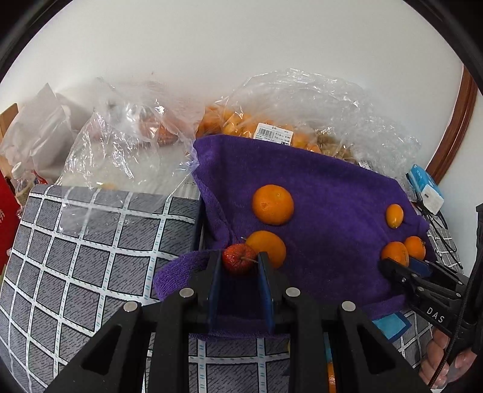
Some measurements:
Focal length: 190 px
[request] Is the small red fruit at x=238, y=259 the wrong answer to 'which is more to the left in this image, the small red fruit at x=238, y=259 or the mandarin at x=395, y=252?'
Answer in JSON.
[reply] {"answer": "no"}
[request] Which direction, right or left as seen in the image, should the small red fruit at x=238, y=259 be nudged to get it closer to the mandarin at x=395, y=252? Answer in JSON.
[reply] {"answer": "right"}
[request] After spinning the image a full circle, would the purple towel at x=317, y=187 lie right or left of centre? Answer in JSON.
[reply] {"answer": "right"}
